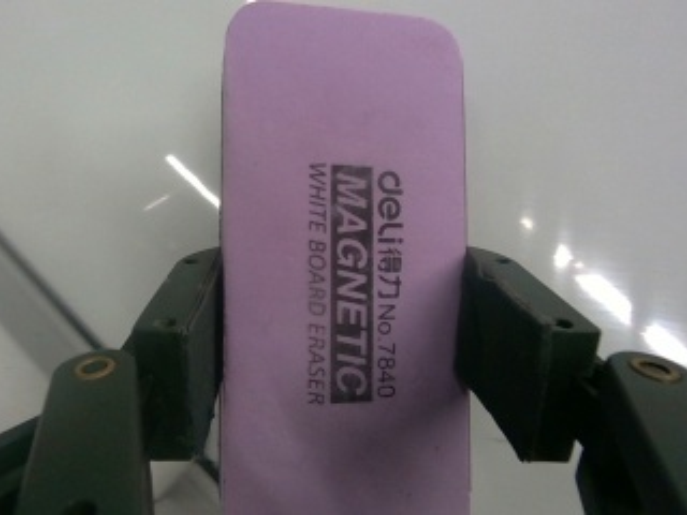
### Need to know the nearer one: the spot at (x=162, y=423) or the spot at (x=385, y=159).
The spot at (x=162, y=423) is nearer.

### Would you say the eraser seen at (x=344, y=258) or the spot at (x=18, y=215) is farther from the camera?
The spot at (x=18, y=215) is farther.

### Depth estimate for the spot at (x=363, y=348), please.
Maybe 3.6in.

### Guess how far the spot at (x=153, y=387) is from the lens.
The camera is 2.7in from the spot at (x=153, y=387).

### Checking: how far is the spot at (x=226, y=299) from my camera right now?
3.4in or so.

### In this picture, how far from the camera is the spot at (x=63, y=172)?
Approximately 5.2in.

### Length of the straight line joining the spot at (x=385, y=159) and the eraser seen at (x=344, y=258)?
About 0.8in.

